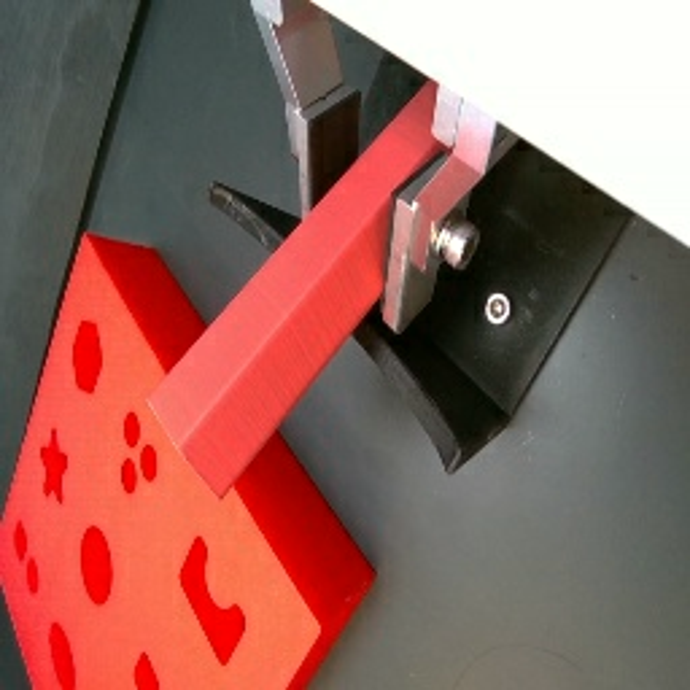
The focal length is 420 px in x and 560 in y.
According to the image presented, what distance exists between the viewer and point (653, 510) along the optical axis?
15.0 cm

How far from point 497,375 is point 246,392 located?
0.349ft

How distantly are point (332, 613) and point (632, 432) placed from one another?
12.7cm

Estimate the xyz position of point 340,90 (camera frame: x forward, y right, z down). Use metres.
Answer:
(0.140, 0.001, -0.065)

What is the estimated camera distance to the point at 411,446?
0.654 feet

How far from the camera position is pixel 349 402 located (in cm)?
21.8

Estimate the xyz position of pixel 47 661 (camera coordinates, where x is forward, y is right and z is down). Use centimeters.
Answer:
(28.6, -19.8, 16.1)

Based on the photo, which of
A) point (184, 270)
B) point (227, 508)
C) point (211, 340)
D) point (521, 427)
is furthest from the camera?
point (184, 270)

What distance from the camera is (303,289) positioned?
12.6 centimetres

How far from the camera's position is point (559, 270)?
16.0cm

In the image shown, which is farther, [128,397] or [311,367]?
[128,397]

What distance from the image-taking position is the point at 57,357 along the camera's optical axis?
0.279 metres

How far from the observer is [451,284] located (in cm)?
18.2

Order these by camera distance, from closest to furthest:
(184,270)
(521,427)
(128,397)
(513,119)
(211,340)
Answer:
(513,119), (211,340), (521,427), (128,397), (184,270)

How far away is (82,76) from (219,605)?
300 mm

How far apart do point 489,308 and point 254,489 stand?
0.398ft

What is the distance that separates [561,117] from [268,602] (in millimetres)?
172

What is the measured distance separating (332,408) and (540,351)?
0.103 m

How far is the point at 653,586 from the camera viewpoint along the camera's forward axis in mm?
150

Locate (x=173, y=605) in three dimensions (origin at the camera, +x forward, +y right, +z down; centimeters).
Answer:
(21.5, -8.4, 9.9)

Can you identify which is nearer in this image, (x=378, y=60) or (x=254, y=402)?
(x=254, y=402)

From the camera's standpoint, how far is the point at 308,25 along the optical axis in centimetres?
12.2

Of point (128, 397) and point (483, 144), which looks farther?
point (128, 397)
